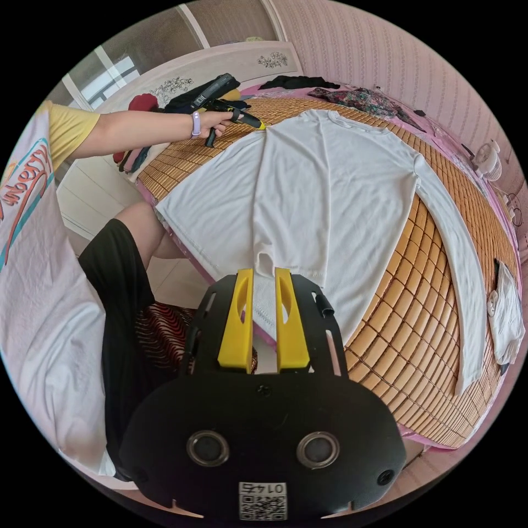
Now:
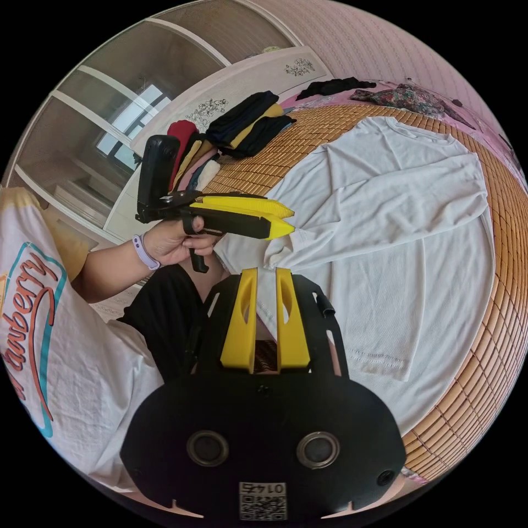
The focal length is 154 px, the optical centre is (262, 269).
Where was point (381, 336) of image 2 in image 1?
[292, 257]
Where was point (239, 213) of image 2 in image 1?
moved
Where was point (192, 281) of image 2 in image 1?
[133, 238]
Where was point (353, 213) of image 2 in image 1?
[275, 174]
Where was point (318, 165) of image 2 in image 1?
[256, 141]
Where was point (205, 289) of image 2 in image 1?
[145, 247]
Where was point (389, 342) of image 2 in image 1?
[299, 261]
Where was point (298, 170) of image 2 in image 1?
[238, 144]
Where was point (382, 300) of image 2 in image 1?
[291, 230]
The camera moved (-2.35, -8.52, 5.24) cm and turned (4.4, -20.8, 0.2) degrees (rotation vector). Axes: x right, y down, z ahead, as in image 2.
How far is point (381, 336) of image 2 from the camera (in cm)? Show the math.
Match in image 1: (292, 257)
Lens distortion: too large to triangulate
Depth ≈ 14.7 cm
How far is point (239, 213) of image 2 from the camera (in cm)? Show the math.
Match in image 1: it moved, so can't triangulate
Depth ≈ 14.0 cm
